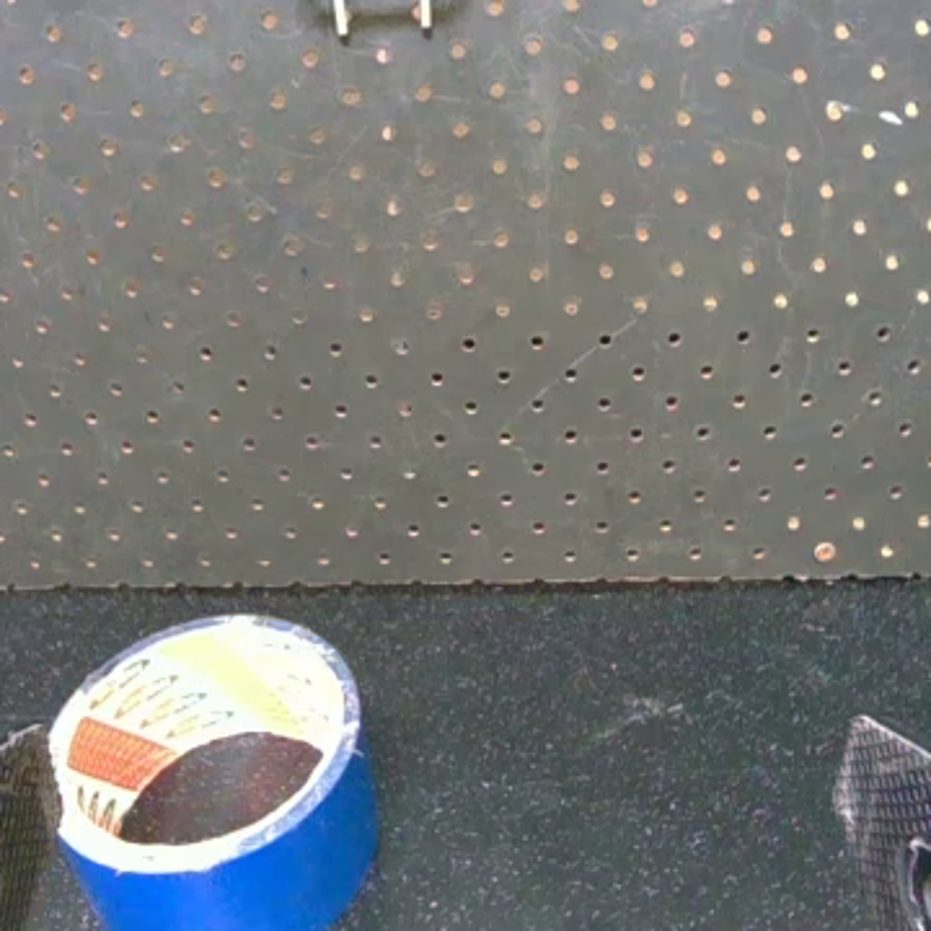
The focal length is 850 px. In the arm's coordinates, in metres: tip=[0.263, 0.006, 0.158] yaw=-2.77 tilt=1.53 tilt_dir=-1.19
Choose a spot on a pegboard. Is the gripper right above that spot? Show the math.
Pegboard: pixel (575, 288)
Where the gripper would land: below the picture
Error right in the picture ≈ 0.041 m
Error up in the picture ≈ 0.235 m
Picture right, in the arm's axes = (cos(yaw), sin(yaw)) = (cos(-2.77), sin(-2.77)) = (-0.932, -0.363)
Picture up, in the arm's axes = (-sin(yaw), cos(yaw)) = (0.363, -0.932)
Move = error right * picture right + error up * picture up = 0.041 * (-0.932, -0.363) + 0.235 * (0.363, -0.932) = (0.047, -0.234) m
New position = tip + move = (0.263, 0.006) + (0.047, -0.234) = (0.310, -0.228) m
Length of the move = sqrt(0.047^2 + (-0.234)^2) = 0.239 m
Lined up (within 0.02 m)? 0.239 >= 0.02, so no
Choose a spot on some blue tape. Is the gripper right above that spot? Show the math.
Blue tape: pixel (283, 888)
Where the gripper would land: below the picture
Error right in the picture ≈ -0.049 m
Error up in the picture ≈ 0.061 m
Picture right, in the arm's axes = (cos(yaw), sin(yaw)) = (cos(-2.77), sin(-2.77)) = (-0.932, -0.363)
Picture up, in the arm's axes = (-sin(yaw), cos(yaw)) = (0.363, -0.932)
Move = error right * picture right + error up * picture up = -0.049 * (-0.932, -0.363) + 0.061 * (0.363, -0.932) = (0.068, -0.039) m
New position = tip + move = (0.263, 0.006) + (0.068, -0.039) = (0.331, -0.033) m
Length of the move = sqrt(0.068^2 + (-0.039)^2) = 0.078 m
Lined up (within 0.02 m)? 0.078 >= 0.02, so no
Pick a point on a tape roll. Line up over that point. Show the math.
Tape roll: pixel (208, 746)
Where the gripper would land: below the picture
Error right in the picture ≈ -0.095 m
Error up in the picture ≈ 0.135 m
Picture right, in the arm's axes = (cos(yaw), sin(yaw)) = (cos(-2.77), sin(-2.77)) = (-0.932, -0.363)
Picture up, in the arm's axes = (-sin(yaw), cos(yaw)) = (0.363, -0.932)
Move = error right * picture right + error up * picture up = -0.095 * (-0.932, -0.363) + 0.135 * (0.363, -0.932) = (0.138, -0.091) m
New position = tip + move = (0.263, 0.006) + (0.138, -0.091) = (0.401, -0.085) m
Length of the move = sqrt(0.138^2 + (-0.091)^2) = 0.165 m
Lined up before moving (within 0.02 m)? 0.165 >= 0.02, so no
